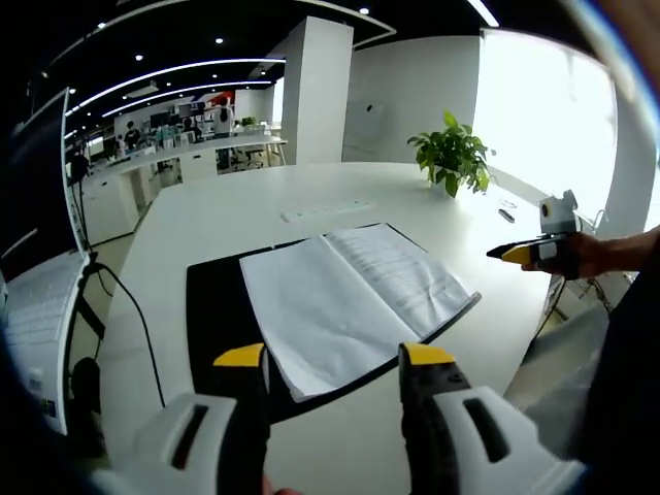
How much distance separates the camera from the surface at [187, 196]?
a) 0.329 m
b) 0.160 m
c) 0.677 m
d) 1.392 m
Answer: c
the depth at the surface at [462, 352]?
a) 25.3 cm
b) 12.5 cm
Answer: a
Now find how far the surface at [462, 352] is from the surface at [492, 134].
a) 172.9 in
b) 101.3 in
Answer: b
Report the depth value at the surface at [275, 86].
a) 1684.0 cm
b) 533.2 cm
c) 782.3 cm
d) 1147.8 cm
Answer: b
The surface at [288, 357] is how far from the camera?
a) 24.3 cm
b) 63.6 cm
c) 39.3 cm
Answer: a
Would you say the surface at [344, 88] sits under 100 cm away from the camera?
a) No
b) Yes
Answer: a
